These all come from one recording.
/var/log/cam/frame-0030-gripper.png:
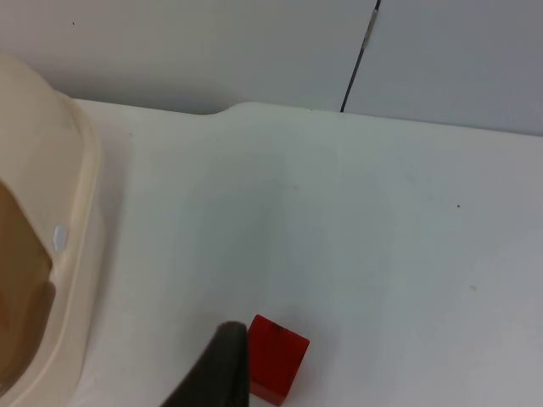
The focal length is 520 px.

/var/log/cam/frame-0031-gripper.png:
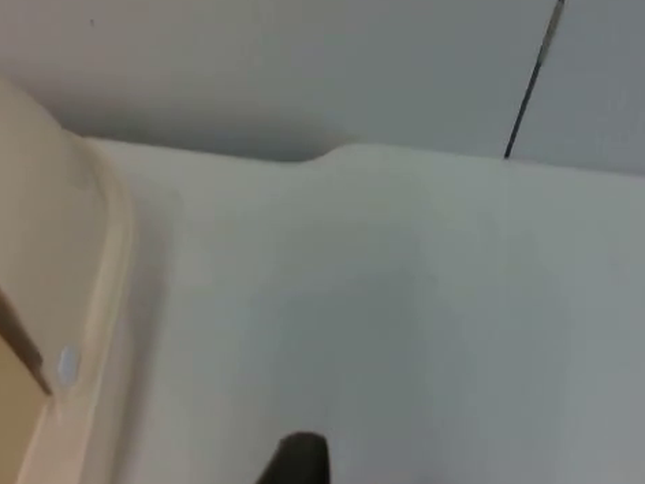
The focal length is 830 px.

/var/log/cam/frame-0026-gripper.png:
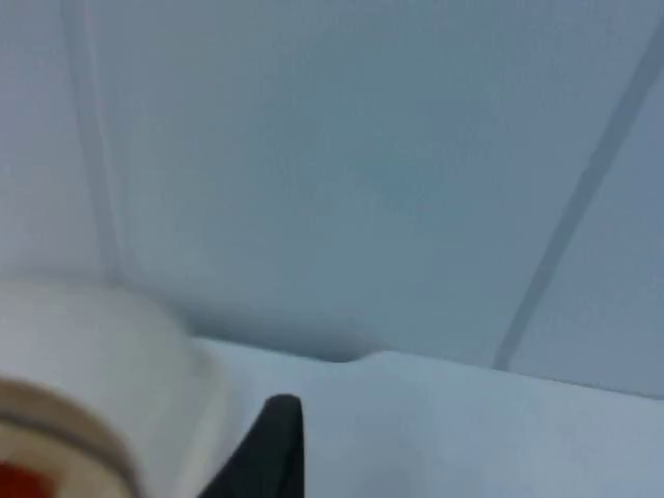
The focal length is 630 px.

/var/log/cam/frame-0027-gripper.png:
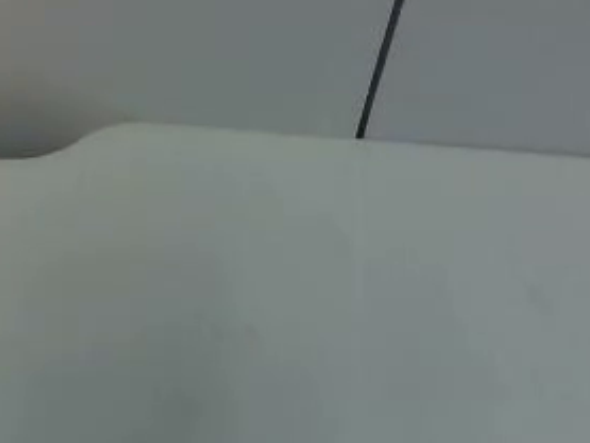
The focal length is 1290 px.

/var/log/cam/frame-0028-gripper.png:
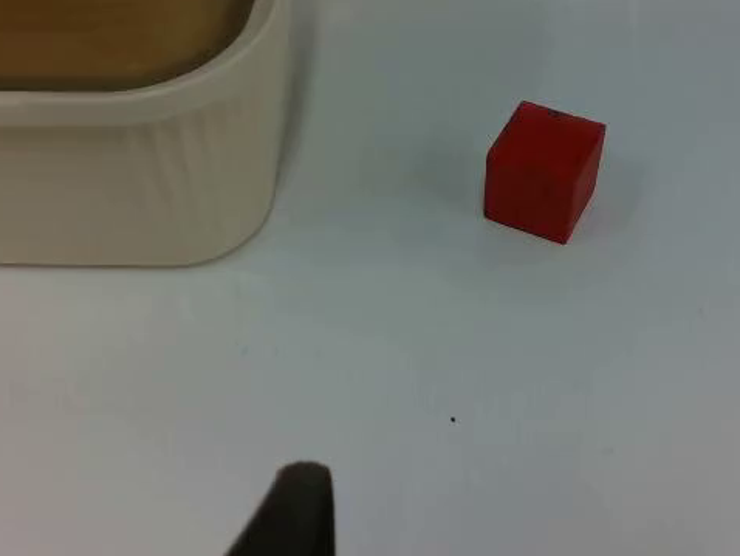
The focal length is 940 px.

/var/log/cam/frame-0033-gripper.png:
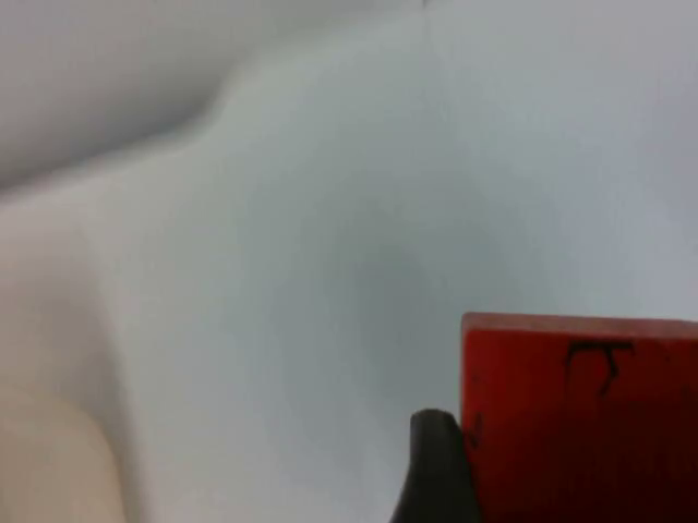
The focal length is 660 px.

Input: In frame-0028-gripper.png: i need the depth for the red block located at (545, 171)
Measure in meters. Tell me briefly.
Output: 0.486 meters, roughly.
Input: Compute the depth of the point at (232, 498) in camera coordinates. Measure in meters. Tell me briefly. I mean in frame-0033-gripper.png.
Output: Roughly 0.328 meters from the viewpoint.
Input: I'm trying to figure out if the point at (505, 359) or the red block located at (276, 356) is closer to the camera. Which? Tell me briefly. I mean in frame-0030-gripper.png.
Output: The red block located at (276, 356).
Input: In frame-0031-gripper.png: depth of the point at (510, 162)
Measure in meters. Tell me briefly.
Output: Estimated at 0.606 meters.
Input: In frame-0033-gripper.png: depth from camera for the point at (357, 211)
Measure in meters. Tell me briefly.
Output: About 0.359 meters from the camera.
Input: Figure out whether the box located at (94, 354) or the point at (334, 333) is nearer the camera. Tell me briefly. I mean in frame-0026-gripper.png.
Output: The box located at (94, 354) is closer to the camera.
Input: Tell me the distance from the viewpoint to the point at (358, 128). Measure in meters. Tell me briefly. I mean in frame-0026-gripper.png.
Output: About 0.454 meters from the camera.
